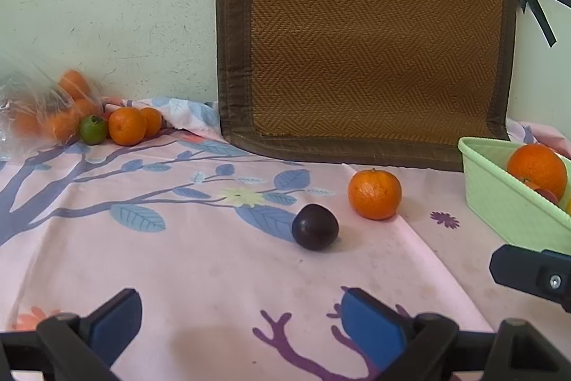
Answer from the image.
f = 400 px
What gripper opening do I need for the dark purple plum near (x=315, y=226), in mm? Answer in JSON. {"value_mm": 29}
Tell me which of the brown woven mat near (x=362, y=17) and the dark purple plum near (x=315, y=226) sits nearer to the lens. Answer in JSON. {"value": "dark purple plum"}
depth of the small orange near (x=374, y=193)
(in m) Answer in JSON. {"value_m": 0.266}
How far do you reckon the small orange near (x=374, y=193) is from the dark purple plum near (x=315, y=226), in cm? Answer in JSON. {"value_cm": 6.3}
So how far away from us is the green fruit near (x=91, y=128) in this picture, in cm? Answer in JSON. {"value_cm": 35.2}
